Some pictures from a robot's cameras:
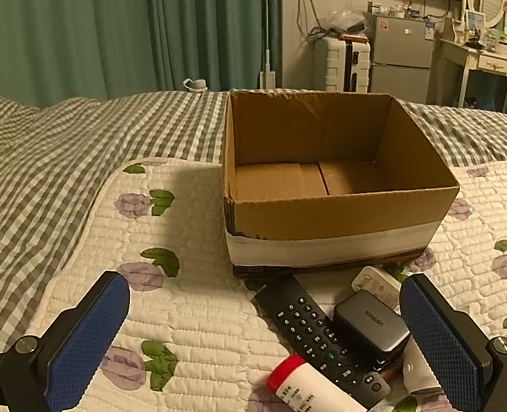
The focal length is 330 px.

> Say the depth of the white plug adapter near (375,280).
~28.9 centimetres
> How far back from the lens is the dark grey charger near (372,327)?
~24.7 centimetres
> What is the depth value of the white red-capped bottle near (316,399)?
~20.3 centimetres
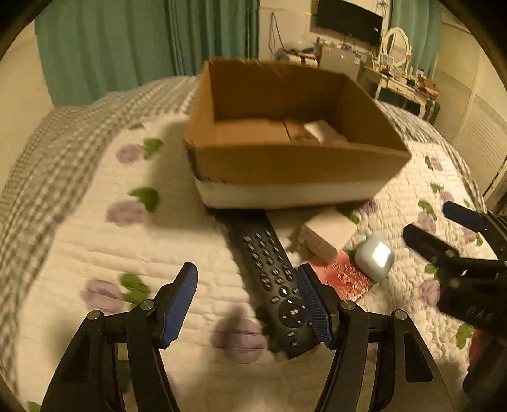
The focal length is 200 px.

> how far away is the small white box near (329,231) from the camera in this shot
~18.9 centimetres
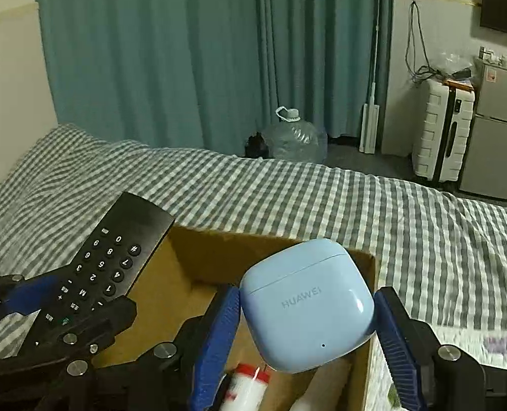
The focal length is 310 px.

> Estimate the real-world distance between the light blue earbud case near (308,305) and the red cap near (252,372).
~20.5 centimetres
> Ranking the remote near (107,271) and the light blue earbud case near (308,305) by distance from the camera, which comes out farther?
the remote
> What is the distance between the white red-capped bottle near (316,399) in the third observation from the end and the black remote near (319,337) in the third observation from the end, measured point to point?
~6.6 centimetres
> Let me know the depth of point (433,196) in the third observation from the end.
~26.3 centimetres
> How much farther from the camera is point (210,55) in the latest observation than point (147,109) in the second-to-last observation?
129.7 centimetres
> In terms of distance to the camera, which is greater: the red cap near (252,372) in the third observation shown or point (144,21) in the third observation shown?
point (144,21) in the third observation shown
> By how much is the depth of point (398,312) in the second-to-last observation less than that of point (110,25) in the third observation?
92.7 centimetres
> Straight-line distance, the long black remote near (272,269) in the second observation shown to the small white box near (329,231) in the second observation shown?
~7.3 centimetres
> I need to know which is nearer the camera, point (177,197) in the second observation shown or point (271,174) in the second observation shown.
point (271,174) in the second observation shown
